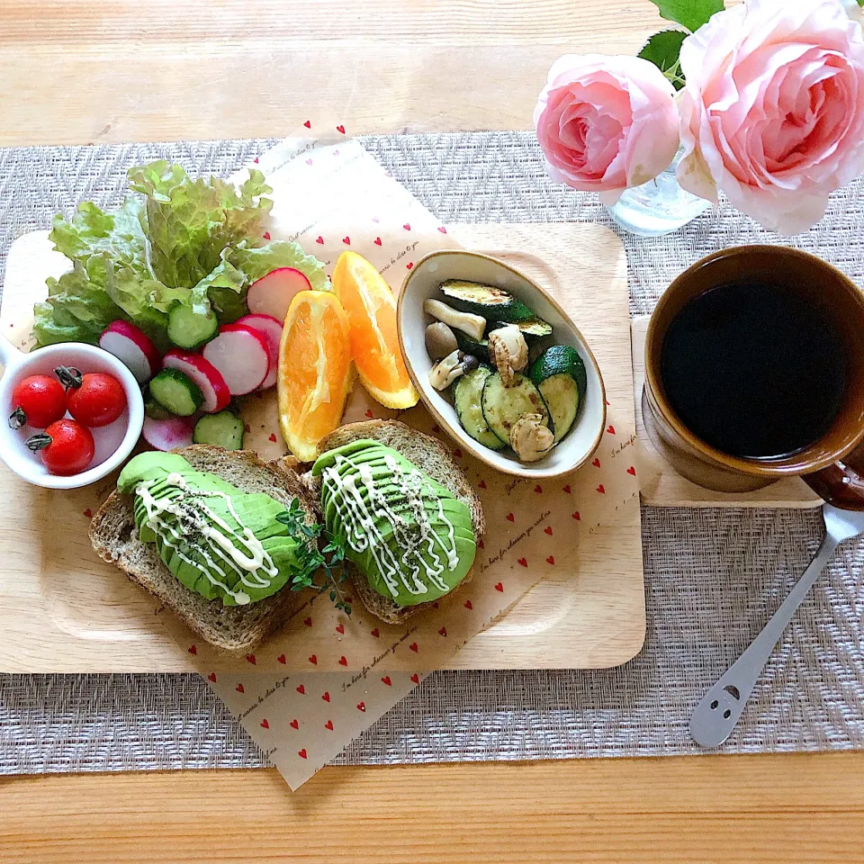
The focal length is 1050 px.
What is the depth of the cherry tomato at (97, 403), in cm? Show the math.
Endpoints: (66, 401), (127, 401)
Actual span ≈ 2.9 cm
Span in the image = 127 − 66 = 61 px
Depth = focal length × actual span ÷ span in the image = 1050 × 2.9 ÷ 61 = 49.9 cm
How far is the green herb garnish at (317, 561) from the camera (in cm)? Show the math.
Endpoints: (295, 498), (349, 614)
Actual span ≈ 6.0 cm
Span in the image = √((349 − 295)² + (614 − 498)²) = 128 px
Depth = focal length × actual span ÷ span in the image = 1050 × 6.0 ÷ 128 = 49.2 cm
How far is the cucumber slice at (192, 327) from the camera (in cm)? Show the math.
Endpoints: (167, 327), (218, 327)
Actual span ≈ 2.5 cm
Span in the image = 218 − 167 = 51 px
Depth = focal length × actual span ÷ span in the image = 1050 × 2.5 ÷ 51 = 51.5 cm
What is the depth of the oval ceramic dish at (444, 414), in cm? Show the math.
Endpoints: (409, 272), (592, 454)
Actual span ≈ 12.4 cm
Span in the image = √((592 − 409)² + (454 − 272)²) = 258 px
Depth = focal length × actual span ÷ span in the image = 1050 × 12.4 ÷ 258 = 50.5 cm
